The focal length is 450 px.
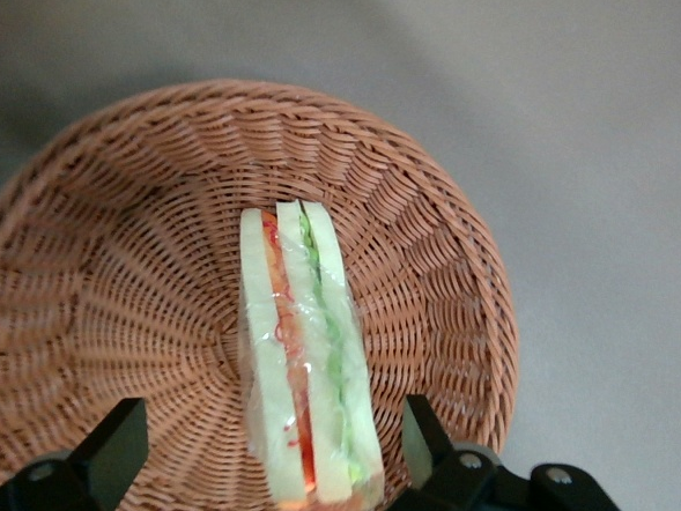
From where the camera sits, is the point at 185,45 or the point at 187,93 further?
the point at 185,45

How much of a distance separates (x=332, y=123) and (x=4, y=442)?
0.242 meters

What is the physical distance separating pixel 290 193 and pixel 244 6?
11.7 centimetres

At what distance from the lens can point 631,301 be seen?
0.988 feet

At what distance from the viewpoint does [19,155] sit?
26.6 cm

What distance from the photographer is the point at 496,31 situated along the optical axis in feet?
0.928

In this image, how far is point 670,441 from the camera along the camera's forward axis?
310mm

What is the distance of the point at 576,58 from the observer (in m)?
0.288

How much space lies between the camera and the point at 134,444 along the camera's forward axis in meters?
0.142

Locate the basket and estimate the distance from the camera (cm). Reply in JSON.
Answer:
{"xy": [102, 267], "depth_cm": 26.1}

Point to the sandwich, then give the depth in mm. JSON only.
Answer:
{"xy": [305, 371], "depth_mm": 186}

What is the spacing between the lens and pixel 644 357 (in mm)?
305

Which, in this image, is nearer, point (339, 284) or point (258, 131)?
point (339, 284)

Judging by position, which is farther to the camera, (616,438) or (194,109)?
(616,438)

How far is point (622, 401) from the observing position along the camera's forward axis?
12.02 inches

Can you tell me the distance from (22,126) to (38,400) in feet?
0.528

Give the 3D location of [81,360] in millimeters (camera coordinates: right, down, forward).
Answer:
(-155, 63, 265)

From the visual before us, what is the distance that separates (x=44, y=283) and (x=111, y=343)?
1.98 inches

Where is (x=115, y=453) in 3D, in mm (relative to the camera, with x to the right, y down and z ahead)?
(-65, 57, 127)
